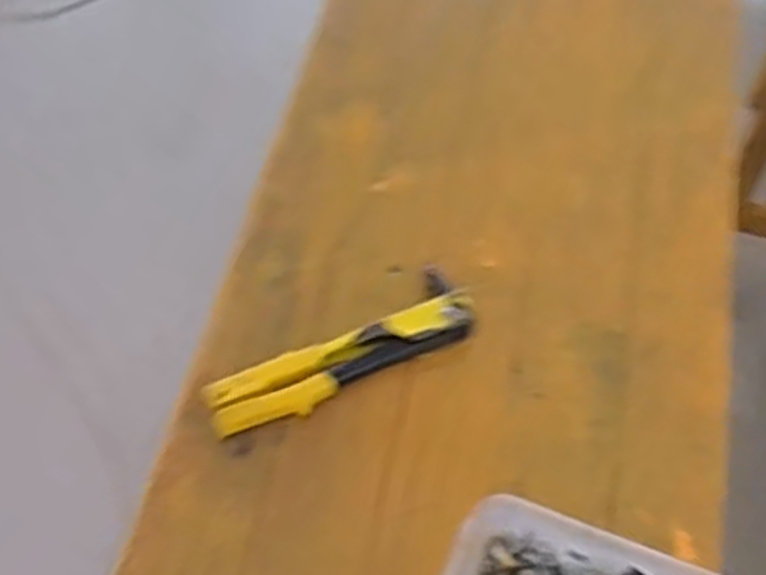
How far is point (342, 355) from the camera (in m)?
0.795
